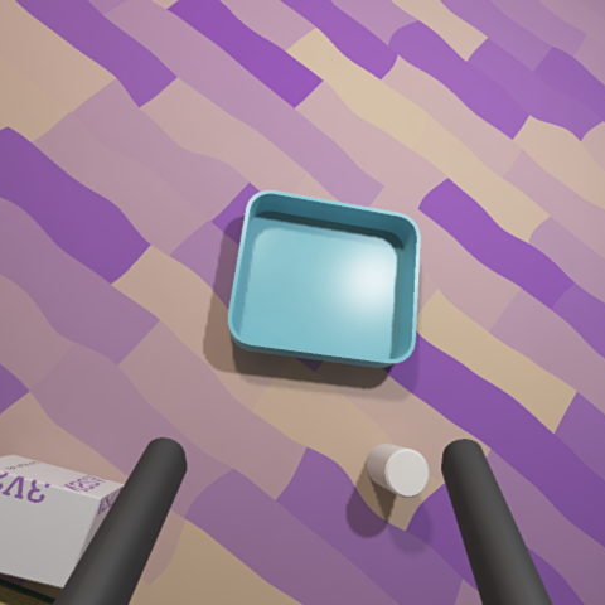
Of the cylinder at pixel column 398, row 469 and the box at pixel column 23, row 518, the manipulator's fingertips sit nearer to the cylinder.
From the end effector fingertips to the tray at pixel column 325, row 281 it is 7.1 inches.
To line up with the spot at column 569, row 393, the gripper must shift right.
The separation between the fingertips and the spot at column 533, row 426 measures 9.3 inches.
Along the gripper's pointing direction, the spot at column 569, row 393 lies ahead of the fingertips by 6.5 inches.
